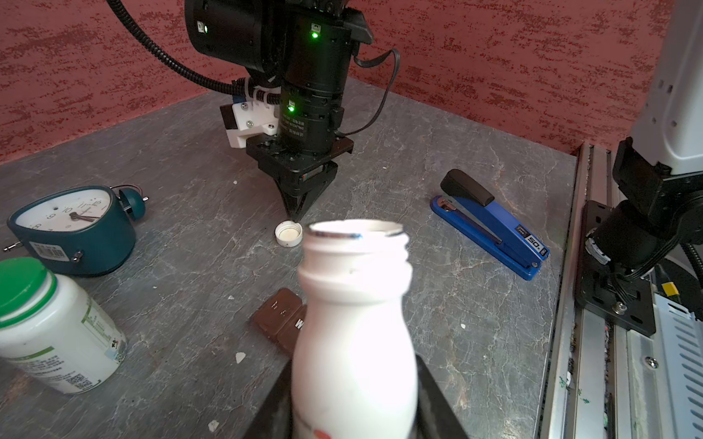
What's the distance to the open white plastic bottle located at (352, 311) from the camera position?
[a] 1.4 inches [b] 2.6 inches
b
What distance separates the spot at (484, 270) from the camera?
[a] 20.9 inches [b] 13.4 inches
b
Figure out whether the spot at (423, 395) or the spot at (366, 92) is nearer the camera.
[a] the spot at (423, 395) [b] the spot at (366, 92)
a
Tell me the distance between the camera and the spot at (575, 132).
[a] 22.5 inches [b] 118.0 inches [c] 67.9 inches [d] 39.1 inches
a
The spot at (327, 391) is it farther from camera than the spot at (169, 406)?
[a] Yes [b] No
b
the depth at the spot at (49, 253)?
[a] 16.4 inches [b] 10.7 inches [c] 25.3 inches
b
